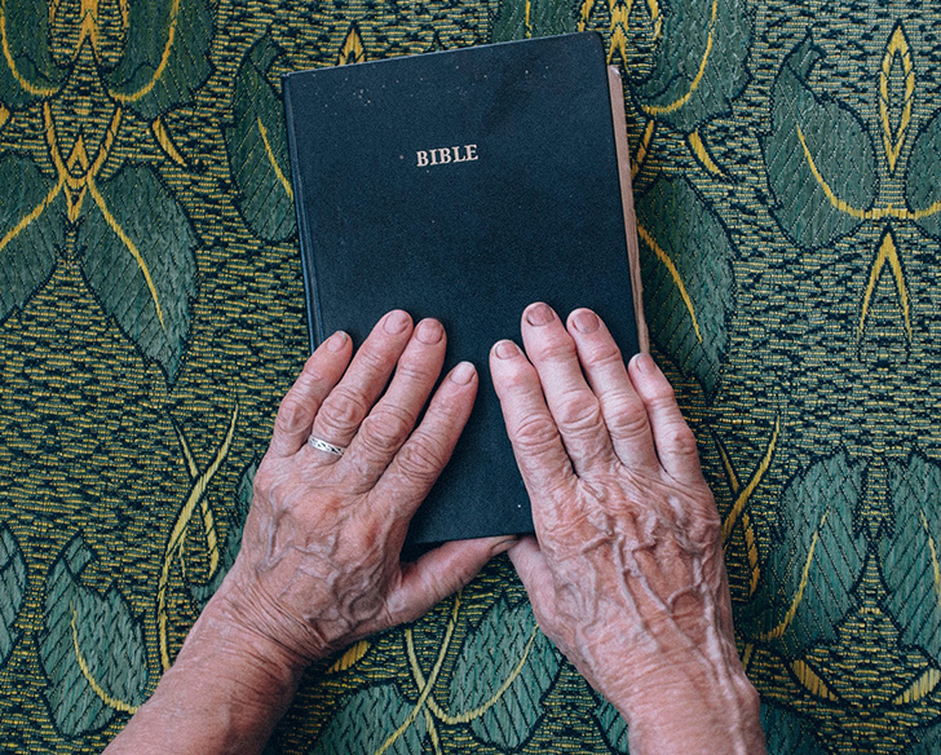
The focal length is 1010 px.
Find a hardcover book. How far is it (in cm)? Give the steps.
Pixel: (465, 223)
Edge pixels: (454, 52), (489, 533)
Apparent span = √((489 - 454)² + (533 - 52)²) = 482 px
True span ≈ 21.5 cm
Depth = focal length × true span / apparent span = 1010 × 21.5 / 482 = 45.1 cm
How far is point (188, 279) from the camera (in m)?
0.49
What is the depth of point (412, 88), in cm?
45.0
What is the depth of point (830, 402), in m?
0.48
